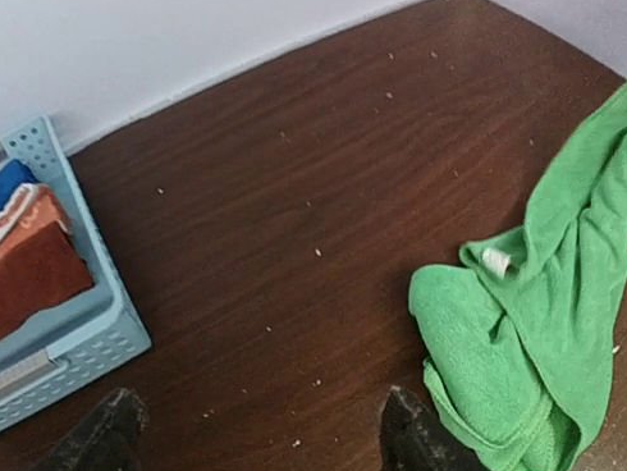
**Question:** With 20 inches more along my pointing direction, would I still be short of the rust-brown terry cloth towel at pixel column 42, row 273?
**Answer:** No.

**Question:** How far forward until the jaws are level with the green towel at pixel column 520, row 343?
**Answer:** The green towel at pixel column 520, row 343: 11.9 centimetres.

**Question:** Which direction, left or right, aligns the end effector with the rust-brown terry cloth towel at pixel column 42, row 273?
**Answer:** The answer is left.

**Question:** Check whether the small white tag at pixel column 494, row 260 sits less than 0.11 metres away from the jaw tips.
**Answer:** No.

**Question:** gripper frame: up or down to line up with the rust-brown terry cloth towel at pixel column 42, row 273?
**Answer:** Shift down.

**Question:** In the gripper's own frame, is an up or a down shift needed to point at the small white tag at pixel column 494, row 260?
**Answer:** Shift down.

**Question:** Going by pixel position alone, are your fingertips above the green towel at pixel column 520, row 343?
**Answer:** No.

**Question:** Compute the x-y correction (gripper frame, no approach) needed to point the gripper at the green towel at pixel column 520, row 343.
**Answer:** Move the gripper 18.1 centimetres to the right and 11.1 centimetres down.

